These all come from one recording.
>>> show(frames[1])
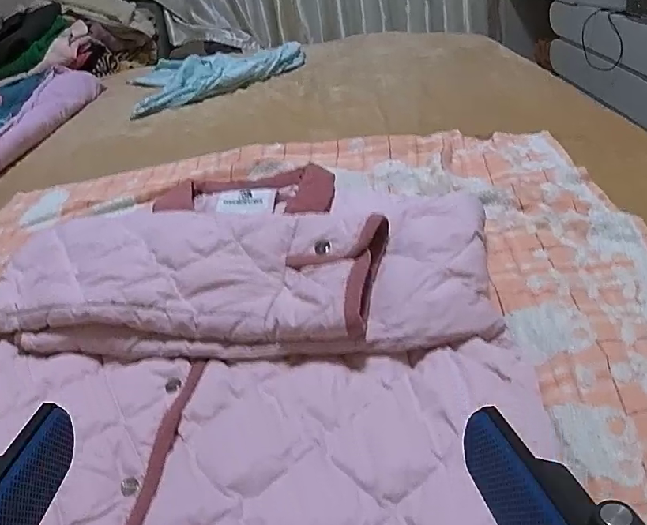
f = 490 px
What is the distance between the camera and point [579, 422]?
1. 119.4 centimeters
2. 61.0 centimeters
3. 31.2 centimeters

3. 31.2 centimeters

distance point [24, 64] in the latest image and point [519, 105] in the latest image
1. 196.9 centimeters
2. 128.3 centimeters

1. 196.9 centimeters

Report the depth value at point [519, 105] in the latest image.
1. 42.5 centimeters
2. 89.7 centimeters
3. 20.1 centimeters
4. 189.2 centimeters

2. 89.7 centimeters

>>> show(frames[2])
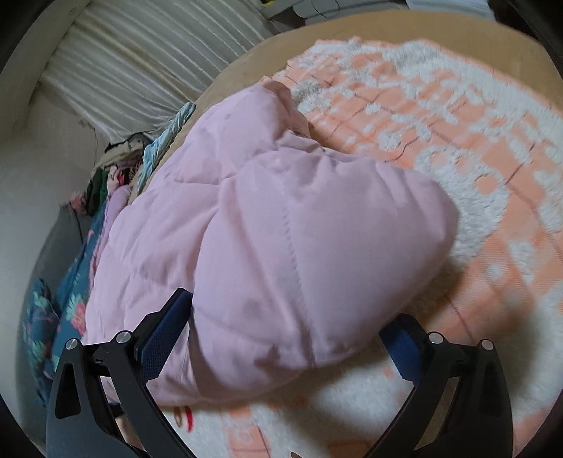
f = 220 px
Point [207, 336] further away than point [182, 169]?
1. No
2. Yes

1. No

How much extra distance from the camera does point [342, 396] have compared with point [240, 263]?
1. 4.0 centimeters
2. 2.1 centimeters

2. 2.1 centimeters

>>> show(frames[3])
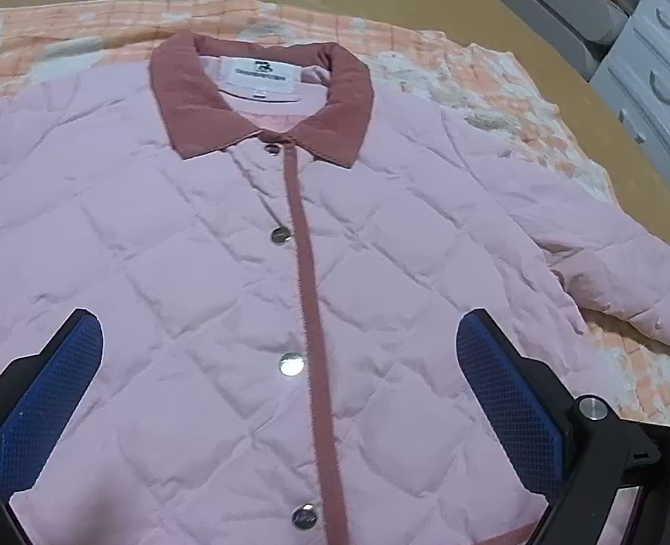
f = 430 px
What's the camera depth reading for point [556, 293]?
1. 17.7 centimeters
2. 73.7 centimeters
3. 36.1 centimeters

3. 36.1 centimeters

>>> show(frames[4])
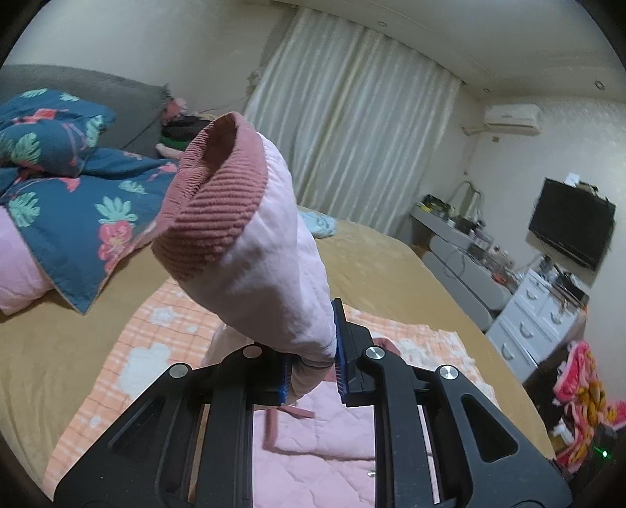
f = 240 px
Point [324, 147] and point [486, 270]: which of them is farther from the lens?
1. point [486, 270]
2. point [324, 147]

2. point [324, 147]

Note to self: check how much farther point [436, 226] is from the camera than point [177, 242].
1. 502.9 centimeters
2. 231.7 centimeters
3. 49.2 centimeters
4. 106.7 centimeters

2. 231.7 centimeters

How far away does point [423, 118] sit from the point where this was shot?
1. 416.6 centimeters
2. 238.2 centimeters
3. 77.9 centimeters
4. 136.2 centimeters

2. 238.2 centimeters

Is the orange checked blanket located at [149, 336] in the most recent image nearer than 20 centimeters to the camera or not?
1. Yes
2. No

2. No

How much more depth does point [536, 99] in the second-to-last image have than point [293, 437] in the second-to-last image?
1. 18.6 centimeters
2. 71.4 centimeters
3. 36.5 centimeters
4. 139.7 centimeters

3. 36.5 centimeters

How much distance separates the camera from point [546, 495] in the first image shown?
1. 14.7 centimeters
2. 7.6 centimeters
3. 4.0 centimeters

2. 7.6 centimeters

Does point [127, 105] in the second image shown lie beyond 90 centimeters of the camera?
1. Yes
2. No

1. Yes

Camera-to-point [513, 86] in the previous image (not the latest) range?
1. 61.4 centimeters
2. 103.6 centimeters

1. 61.4 centimeters

